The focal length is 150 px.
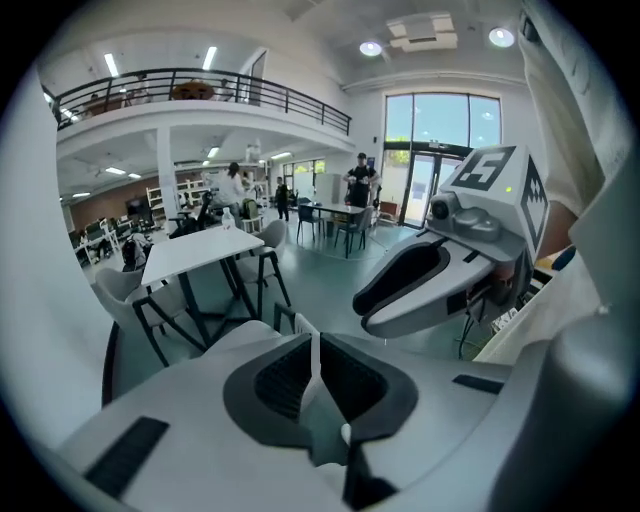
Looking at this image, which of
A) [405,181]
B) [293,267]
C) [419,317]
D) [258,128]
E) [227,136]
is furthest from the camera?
[405,181]

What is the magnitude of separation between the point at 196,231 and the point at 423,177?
584.3cm

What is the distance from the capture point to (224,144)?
339.5 cm

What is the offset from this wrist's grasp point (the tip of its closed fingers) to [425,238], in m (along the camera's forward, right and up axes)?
(0.016, 0.092, 0.071)

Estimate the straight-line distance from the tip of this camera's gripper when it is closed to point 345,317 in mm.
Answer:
1360

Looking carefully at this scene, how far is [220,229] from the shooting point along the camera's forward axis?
1178mm

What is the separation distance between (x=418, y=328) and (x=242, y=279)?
1.143 metres

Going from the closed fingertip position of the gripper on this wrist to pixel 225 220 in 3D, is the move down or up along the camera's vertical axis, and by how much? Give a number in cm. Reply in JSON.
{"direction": "up", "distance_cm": 26.0}

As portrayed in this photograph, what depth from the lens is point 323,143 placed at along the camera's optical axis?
386.0 centimetres

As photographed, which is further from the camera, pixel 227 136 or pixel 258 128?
pixel 227 136

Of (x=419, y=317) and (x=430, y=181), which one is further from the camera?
(x=430, y=181)

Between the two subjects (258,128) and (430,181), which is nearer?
(258,128)

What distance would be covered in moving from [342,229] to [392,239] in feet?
5.012

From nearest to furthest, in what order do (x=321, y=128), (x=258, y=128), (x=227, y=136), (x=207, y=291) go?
1. (x=207, y=291)
2. (x=258, y=128)
3. (x=227, y=136)
4. (x=321, y=128)

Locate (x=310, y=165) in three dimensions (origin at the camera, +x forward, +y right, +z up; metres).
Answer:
(5.279, -0.343, 3.537)

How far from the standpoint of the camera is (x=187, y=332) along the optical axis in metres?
1.031

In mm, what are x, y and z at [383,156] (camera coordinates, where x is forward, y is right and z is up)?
(4333, 2160, 3417)

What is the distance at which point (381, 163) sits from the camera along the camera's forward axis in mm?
4365

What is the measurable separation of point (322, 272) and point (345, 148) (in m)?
4.741

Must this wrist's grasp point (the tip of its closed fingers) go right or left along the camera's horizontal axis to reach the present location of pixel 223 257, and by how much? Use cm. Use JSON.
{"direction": "left", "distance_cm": 52.2}

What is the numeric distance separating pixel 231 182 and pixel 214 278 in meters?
1.760

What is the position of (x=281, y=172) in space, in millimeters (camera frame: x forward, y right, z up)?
(5424, -1496, 3362)

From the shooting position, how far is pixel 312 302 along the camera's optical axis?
5.011ft

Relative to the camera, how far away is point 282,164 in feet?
17.274

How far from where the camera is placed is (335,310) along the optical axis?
1.427m

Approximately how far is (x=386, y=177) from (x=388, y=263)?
18.421 feet

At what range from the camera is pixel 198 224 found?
2093mm
